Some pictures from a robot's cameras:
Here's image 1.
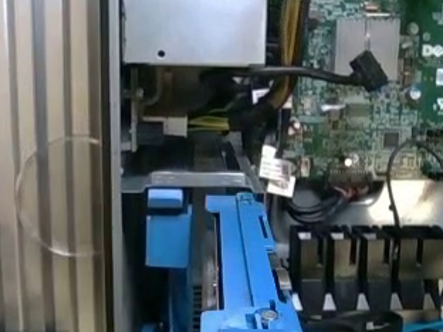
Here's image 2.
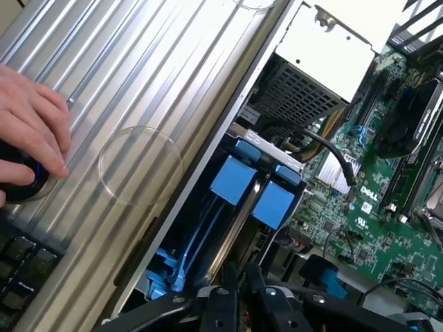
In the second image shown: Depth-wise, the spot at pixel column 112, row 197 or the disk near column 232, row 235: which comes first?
disk near column 232, row 235
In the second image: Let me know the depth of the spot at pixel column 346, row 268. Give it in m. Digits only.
0.349
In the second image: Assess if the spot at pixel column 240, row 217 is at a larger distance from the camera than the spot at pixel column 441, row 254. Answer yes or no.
no
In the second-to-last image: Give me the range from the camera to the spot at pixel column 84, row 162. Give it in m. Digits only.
0.427
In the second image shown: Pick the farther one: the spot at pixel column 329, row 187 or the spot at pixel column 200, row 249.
spot at pixel column 329, row 187
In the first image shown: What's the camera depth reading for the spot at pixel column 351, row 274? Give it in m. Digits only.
0.347
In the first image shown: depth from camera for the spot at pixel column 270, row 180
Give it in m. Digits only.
0.350
